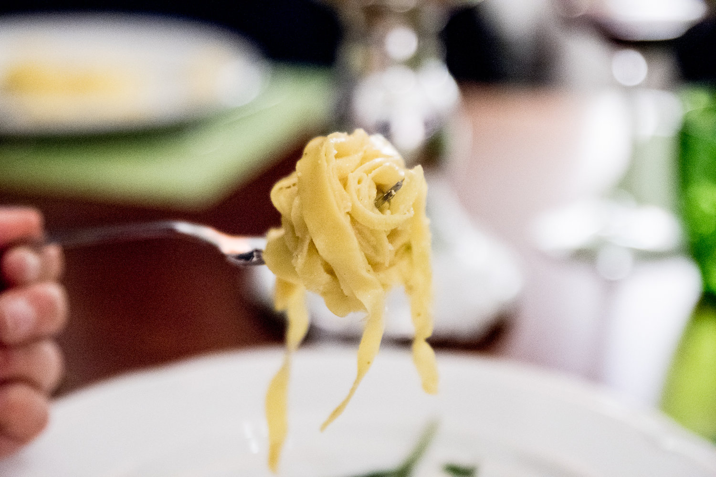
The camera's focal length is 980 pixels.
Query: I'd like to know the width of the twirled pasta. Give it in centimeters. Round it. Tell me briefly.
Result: roughly 5 cm
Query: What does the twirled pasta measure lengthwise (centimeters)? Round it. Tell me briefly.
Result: close to 12 cm
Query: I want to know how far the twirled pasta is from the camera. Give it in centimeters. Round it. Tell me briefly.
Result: 32 cm, roughly.
